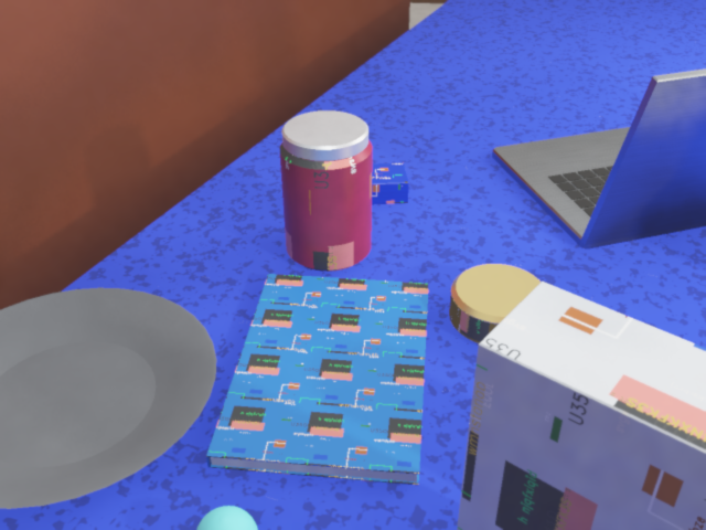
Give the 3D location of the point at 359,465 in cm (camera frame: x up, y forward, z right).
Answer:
(-14.1, 54.2, 0.4)

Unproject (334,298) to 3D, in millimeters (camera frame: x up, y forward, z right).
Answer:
(-31, 698, -17)

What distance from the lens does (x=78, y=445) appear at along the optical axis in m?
0.57

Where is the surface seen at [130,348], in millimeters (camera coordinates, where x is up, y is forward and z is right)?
(-71, 657, -190)

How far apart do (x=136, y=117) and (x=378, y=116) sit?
1.075ft

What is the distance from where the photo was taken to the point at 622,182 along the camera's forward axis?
71.3 cm

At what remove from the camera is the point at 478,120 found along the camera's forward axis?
3.392 ft

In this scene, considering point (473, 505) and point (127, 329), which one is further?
point (127, 329)

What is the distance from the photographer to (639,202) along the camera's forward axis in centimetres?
74.5

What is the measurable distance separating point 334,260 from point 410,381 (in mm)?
174

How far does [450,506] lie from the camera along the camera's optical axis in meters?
0.53

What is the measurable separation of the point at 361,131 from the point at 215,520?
370 millimetres

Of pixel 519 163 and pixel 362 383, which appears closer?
pixel 362 383

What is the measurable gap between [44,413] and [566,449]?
1.366ft

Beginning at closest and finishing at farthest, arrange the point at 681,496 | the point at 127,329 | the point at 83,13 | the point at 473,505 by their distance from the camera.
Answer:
the point at 681,496 → the point at 473,505 → the point at 127,329 → the point at 83,13

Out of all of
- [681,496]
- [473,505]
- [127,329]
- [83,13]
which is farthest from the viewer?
[83,13]

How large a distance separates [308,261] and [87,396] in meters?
0.24

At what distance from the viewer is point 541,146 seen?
0.94m

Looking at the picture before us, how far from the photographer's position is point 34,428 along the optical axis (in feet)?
1.91

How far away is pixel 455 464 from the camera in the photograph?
0.56m

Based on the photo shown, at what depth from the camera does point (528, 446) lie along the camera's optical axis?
369 millimetres

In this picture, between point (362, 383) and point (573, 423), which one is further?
point (362, 383)

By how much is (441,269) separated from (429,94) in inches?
17.08
